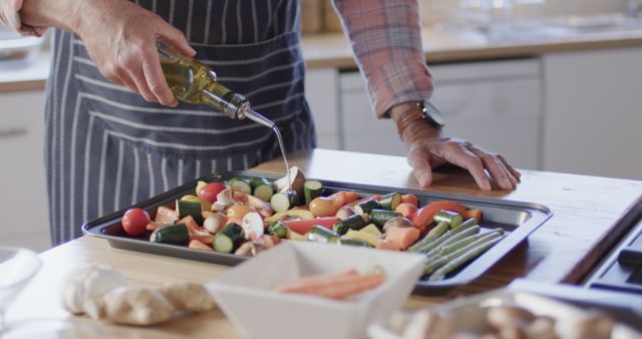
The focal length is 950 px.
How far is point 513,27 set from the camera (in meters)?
3.57

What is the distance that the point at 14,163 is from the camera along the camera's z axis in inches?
111

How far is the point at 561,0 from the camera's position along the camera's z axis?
12.9ft

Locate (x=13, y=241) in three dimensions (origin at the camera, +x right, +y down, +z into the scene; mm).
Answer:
(-920, 215, 2852)

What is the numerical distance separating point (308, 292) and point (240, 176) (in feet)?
2.25

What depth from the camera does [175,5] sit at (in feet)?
5.83

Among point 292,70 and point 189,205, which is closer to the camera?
point 189,205

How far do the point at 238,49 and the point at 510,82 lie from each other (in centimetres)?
154

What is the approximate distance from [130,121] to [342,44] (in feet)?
5.08

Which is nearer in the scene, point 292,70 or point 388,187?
point 388,187

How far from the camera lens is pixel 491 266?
1.10m

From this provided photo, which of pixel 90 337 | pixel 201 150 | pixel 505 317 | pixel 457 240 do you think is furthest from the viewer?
pixel 201 150

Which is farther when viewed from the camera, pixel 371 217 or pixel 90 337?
pixel 371 217

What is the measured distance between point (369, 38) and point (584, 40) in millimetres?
1435

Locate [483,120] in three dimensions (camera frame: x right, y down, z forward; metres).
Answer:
(0.54, -0.16, 3.17)

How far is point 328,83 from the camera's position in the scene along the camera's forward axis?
3016 millimetres

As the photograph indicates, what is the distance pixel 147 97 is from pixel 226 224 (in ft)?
0.88

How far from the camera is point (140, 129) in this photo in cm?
182

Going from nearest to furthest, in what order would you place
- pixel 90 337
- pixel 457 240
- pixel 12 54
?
pixel 90 337, pixel 457 240, pixel 12 54

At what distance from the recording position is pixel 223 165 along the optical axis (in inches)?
72.2

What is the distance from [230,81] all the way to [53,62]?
1.30 feet

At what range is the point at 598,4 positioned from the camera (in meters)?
3.94

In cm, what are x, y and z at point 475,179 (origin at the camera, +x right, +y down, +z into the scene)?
(26, 2, 157)
